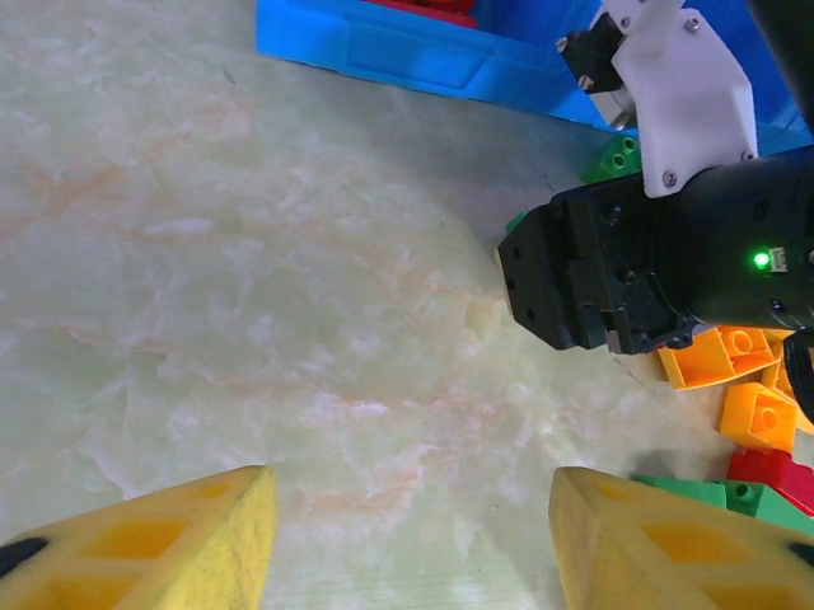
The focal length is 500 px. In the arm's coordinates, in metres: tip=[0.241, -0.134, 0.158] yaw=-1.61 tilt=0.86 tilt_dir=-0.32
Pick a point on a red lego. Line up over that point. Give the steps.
Red lego: at (772, 469)
Spot straight below the gripper: (313, 460)
Error right in the image ~ 0.245 m
Error up in the image ~ -0.001 m
Image right, in the arm's axes = (cos(yaw), sin(yaw)) = (cos(-1.61), sin(-1.61)) = (-0.039, -0.999)
Image up, in the arm's axes = (-sin(yaw), cos(yaw)) = (0.999, -0.039)
Move = error right * image right + error up * image up = 0.245 * (-0.039, -0.999) + (-0.001) * (0.999, -0.039) = (-0.011, -0.245) m
Goal = tip + move = (0.241, -0.134) + (-0.011, -0.245) = (0.230, -0.379) m
Distance to move = sqrt((-0.011)**2 + (-0.245)**2) = 0.245 m
Lined up before moving (within 0.02 m)? 0.245 >= 0.02, so no
